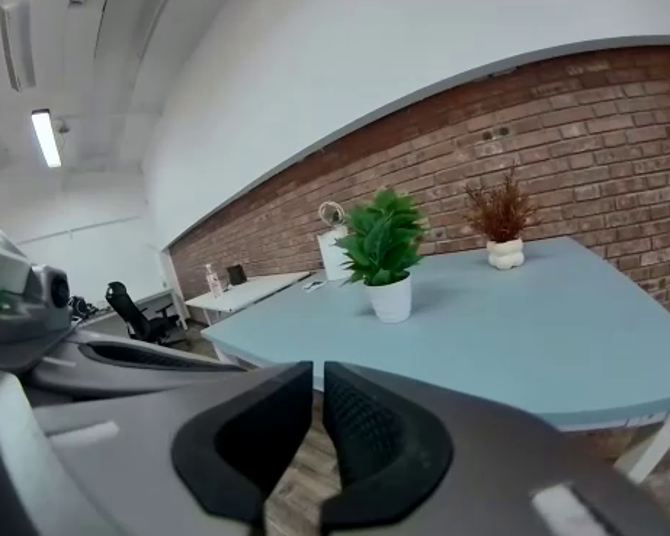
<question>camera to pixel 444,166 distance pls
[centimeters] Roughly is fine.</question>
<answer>81</answer>
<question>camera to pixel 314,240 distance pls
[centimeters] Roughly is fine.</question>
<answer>130</answer>
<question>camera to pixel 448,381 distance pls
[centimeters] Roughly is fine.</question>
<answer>27</answer>
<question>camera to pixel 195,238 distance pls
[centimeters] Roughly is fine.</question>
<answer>234</answer>
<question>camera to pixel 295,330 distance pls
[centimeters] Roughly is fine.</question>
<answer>56</answer>
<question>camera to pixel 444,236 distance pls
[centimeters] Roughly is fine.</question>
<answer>90</answer>
